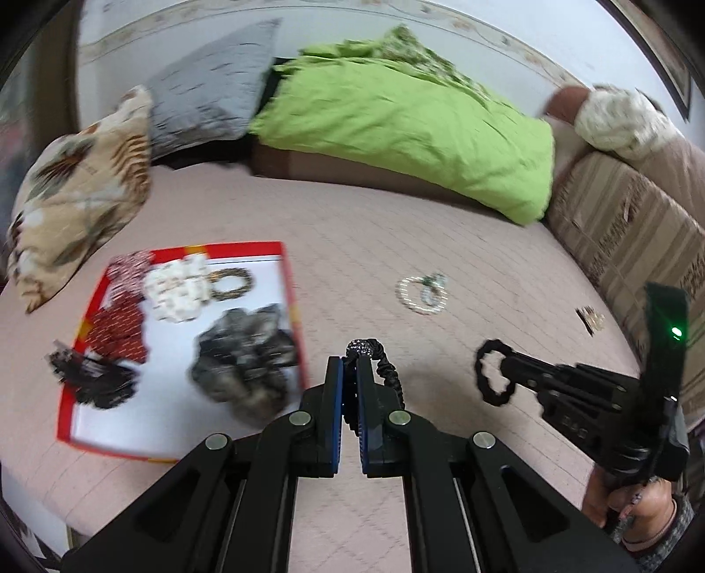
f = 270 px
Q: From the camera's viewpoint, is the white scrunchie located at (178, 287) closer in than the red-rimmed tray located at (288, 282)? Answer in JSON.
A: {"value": true}
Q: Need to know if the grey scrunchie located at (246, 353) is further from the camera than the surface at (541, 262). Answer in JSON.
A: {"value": false}
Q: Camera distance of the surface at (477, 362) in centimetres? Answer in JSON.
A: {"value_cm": 18.9}
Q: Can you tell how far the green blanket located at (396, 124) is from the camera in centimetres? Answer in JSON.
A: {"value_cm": 45.9}
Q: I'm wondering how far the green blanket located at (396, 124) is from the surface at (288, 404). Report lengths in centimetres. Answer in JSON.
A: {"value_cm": 52.0}
